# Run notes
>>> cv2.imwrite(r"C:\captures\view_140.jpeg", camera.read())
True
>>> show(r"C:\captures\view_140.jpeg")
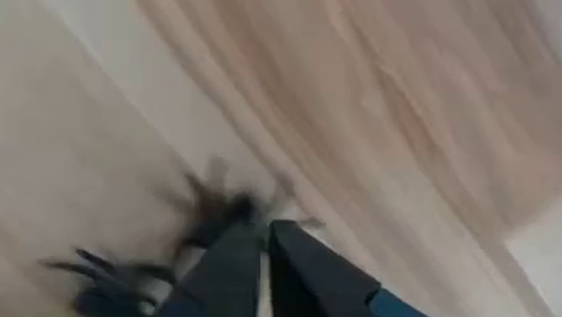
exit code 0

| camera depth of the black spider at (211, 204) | 11 cm |
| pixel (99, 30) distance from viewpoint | 10 cm |
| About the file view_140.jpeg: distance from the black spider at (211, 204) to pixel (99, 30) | 4 cm |
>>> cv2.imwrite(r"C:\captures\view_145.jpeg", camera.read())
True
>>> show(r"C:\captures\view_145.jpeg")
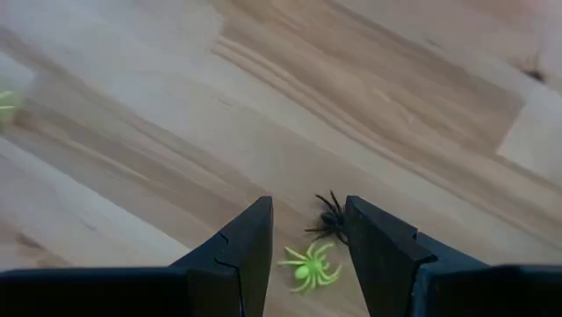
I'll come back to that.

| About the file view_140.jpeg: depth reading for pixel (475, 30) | 11 cm |
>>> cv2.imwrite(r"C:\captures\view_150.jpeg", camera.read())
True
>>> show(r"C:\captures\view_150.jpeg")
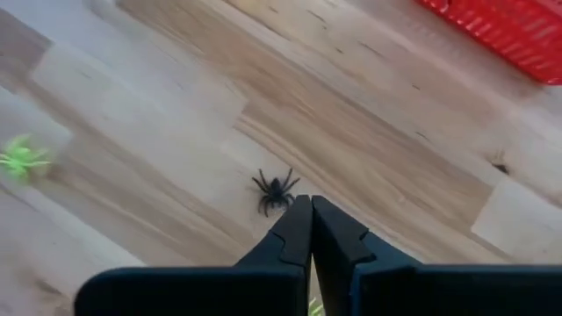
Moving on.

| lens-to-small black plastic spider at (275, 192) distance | 19 cm |
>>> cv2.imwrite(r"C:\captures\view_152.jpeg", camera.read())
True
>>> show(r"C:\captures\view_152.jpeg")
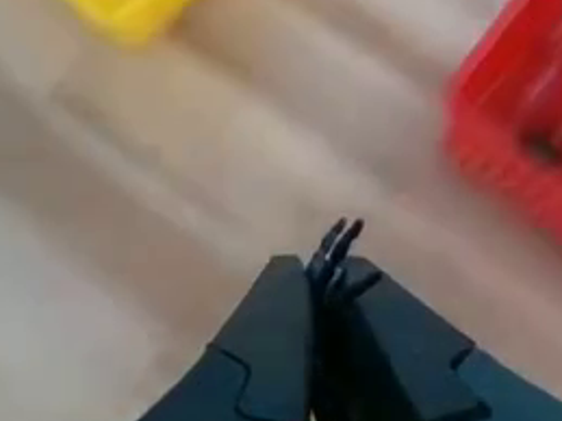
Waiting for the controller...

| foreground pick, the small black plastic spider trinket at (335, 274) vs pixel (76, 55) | the small black plastic spider trinket at (335, 274) |
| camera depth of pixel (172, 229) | 27 cm |
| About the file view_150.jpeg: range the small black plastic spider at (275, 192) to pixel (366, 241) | 12 cm |
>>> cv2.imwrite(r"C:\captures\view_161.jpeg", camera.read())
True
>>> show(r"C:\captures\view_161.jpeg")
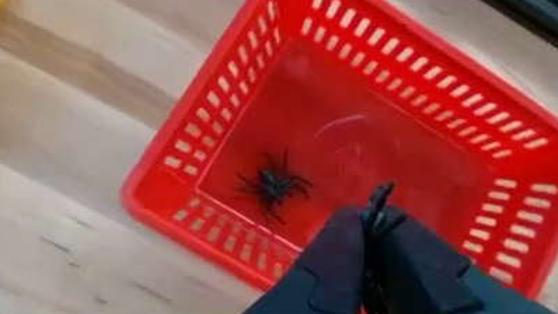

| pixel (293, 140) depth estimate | 22 cm |
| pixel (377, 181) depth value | 22 cm |
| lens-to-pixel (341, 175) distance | 22 cm |
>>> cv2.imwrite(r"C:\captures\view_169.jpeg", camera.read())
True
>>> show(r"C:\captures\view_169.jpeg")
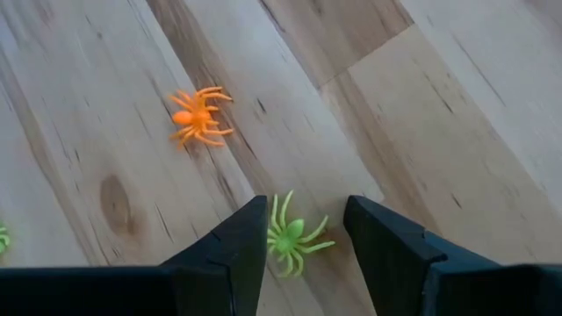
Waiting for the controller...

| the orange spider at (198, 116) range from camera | 10 cm |
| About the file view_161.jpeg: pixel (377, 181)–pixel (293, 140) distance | 5 cm |
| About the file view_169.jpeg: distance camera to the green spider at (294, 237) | 10 cm |
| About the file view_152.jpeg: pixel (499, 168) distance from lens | 25 cm |
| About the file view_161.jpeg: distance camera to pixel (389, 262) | 9 cm |
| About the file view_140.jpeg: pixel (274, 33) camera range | 10 cm |
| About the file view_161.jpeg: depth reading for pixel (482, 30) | 23 cm |
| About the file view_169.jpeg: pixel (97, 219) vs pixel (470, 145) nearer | pixel (470, 145) |
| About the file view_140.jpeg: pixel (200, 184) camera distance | 11 cm |
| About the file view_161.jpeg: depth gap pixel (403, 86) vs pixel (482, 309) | 15 cm |
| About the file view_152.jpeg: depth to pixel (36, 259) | 26 cm |
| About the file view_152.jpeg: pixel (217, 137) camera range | 27 cm |
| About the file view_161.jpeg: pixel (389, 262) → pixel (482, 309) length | 3 cm |
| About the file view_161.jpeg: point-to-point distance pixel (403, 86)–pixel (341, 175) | 5 cm |
